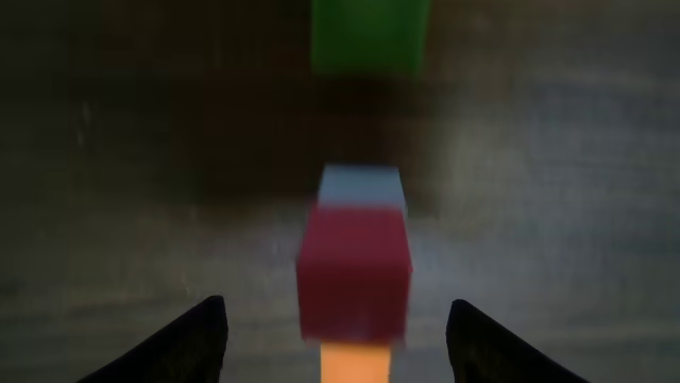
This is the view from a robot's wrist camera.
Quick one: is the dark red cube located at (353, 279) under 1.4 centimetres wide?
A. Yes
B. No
B
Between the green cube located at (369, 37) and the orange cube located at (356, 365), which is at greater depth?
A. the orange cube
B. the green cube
A
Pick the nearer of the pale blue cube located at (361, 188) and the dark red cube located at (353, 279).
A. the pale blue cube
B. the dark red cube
B
